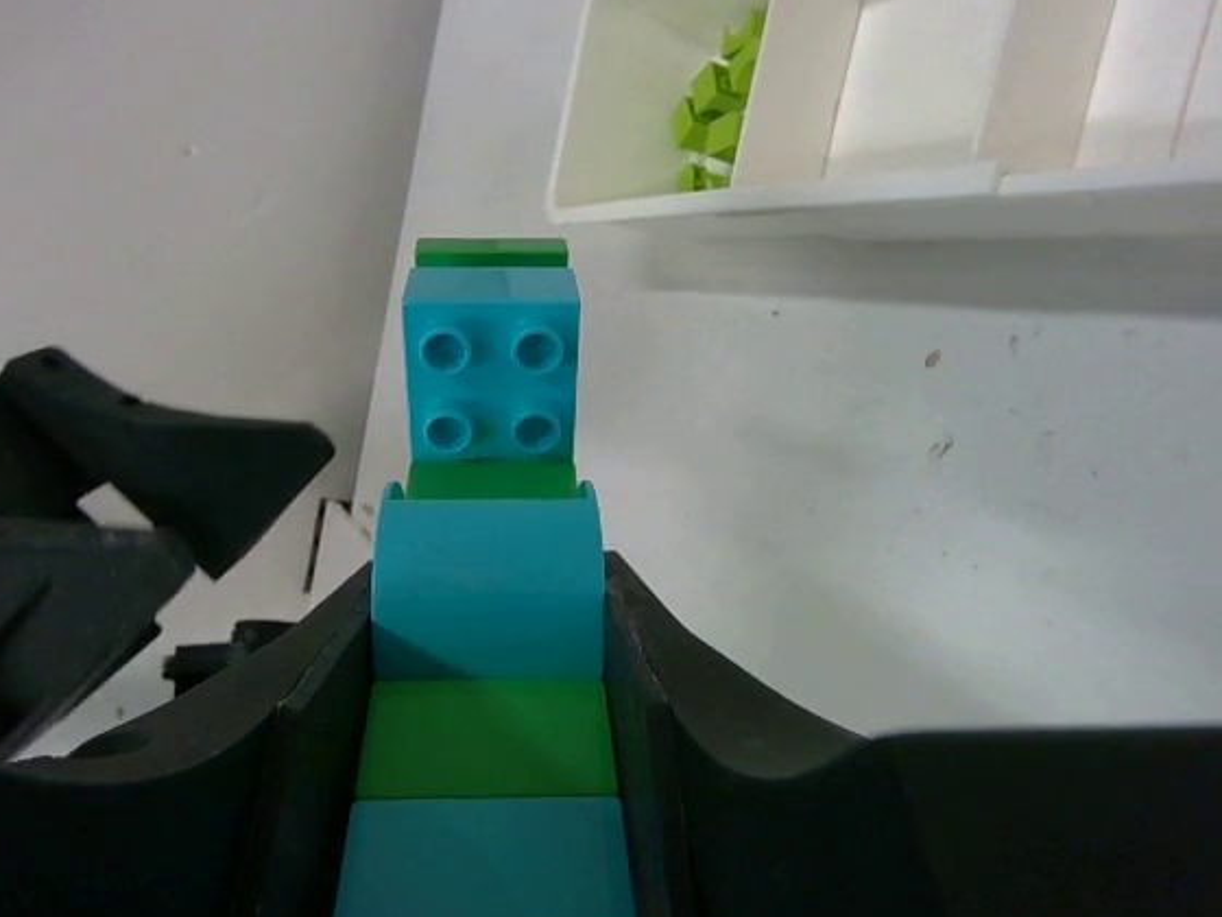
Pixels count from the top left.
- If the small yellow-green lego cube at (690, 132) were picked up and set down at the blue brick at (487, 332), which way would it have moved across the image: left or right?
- left
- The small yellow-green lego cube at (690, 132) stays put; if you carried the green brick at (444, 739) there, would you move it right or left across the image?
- right
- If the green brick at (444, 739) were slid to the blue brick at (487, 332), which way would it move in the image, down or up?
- up
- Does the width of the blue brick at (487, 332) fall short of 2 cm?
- no
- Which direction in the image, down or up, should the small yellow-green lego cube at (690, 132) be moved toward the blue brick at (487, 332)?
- down
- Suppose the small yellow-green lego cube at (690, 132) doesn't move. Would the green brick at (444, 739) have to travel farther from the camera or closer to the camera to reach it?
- farther
